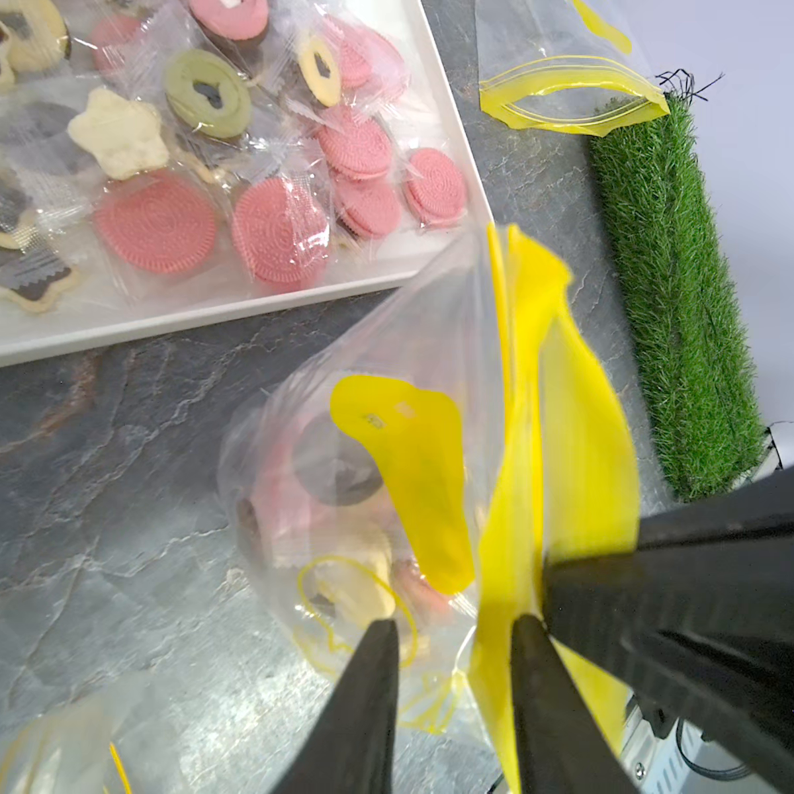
Tell me how to nudge the arm so it's aiming right at the ziploc bag at x=562, y=64. No need to be exact. Reply in plain English. Relative to where the gripper currently aims, the ziploc bag at x=562, y=64 lies 3 inches to the right and 6 inches up.
Along the line the hand is pointing, how far ahead of the fingertips does the ziploc bag at x=562, y=64 lie? No need to be exact. Reply in plain English. Counting only the direction the gripper points, the ziploc bag at x=562, y=64 is ahead of the jaw tips by 13 inches.
